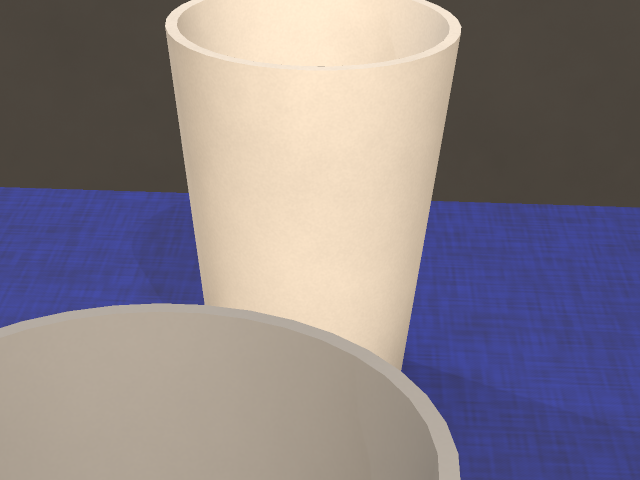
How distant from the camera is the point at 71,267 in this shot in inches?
18.15

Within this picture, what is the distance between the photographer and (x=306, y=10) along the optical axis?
384mm

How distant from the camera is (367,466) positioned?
221 mm

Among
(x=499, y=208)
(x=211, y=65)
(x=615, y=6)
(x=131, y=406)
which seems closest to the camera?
(x=131, y=406)

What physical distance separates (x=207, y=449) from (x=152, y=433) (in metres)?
0.010

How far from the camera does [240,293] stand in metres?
0.357

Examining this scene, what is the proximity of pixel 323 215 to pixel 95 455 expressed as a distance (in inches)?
4.57

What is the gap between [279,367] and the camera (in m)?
0.231

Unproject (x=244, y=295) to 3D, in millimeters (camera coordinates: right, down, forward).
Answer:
(-20, 15, 356)

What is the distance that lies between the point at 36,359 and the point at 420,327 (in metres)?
0.215

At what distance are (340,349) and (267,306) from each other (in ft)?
0.437

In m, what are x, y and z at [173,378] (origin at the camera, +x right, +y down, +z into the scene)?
(-0.026, 0.024, 0.236)

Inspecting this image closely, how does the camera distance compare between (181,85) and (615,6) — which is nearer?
(181,85)

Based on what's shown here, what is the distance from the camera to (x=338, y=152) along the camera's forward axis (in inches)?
12.93

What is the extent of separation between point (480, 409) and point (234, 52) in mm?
123

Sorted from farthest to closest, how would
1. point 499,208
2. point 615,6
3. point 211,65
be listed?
1. point 615,6
2. point 499,208
3. point 211,65

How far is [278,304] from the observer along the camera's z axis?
0.353 meters

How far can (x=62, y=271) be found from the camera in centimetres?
45.8

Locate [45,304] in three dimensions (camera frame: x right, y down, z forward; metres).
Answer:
(-0.089, 0.021, 0.437)

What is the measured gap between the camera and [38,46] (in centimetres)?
76.9

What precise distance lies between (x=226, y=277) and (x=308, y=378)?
0.434ft
